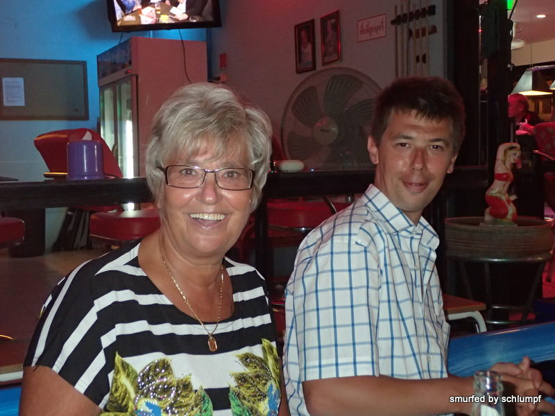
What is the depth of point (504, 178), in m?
2.625
